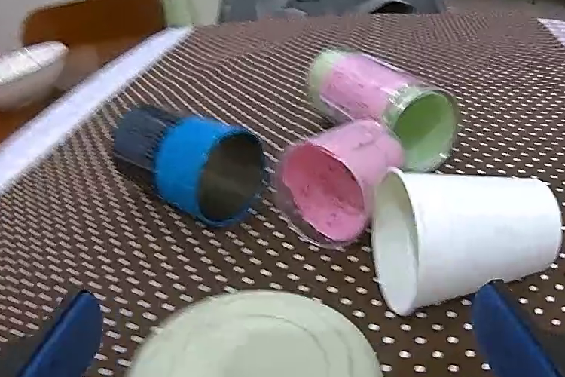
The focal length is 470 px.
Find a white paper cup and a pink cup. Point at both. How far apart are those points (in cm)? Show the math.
White paper cup: at (444, 234), depth ≈ 19.1 cm
Pink cup: at (328, 176), depth ≈ 27.0 cm
Gap across the image ≈ 4.9 cm
Depth gap = 27.0 − 19.1 = 7.9 cm
Distance = √(gap across the image² + depth gap²) = √(4.9² + 7.9²) = 9.3 cm
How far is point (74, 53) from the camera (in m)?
0.84
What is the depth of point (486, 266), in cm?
19.8
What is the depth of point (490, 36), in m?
0.60
